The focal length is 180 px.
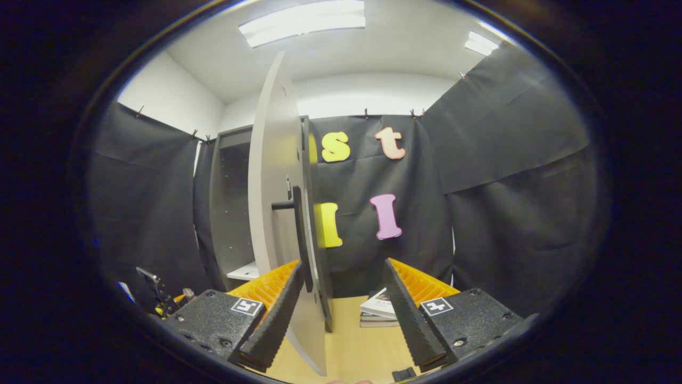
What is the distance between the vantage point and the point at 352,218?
3.004 ft

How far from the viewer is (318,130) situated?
1.01 metres

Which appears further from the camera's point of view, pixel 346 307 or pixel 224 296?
pixel 346 307

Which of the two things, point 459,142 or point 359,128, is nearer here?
point 459,142

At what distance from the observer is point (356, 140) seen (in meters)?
1.00

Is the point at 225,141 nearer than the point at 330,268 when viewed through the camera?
Yes

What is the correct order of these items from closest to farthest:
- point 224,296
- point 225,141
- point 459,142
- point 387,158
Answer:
point 224,296
point 225,141
point 459,142
point 387,158

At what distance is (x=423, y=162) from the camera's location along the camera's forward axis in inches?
33.89

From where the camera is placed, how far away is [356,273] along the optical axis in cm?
84.9

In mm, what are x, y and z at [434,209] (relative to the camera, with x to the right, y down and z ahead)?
(491, 79, 810)

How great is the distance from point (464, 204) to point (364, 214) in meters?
0.53

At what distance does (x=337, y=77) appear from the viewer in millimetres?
1233

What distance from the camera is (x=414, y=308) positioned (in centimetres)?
7.0

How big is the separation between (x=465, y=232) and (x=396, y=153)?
0.62 m

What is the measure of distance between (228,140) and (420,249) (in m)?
1.02

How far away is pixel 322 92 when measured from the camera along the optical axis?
3.868ft

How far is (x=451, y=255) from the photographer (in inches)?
29.59

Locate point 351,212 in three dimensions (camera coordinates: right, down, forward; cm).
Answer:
(5.0, 9.8, 92.6)

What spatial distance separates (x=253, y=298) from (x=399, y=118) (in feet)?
3.80

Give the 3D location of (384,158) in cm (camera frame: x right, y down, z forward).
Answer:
(24.0, -24.2, 92.6)

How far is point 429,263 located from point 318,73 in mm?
1979

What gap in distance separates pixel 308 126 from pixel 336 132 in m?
0.54

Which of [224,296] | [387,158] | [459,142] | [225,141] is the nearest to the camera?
[224,296]
